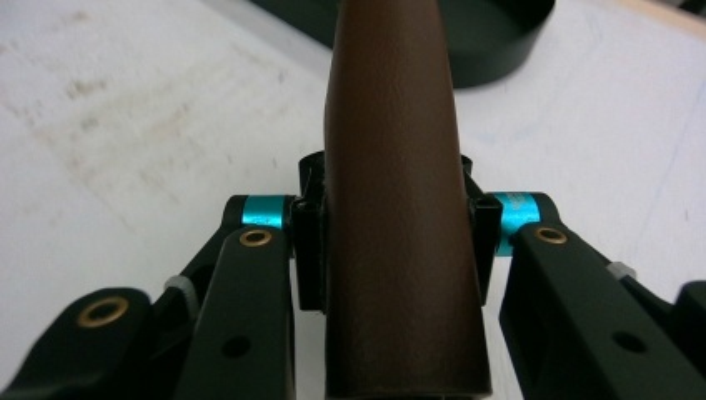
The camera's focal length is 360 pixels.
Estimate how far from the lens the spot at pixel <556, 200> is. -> roughly 0.190 metres
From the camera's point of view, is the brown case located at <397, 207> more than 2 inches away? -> yes
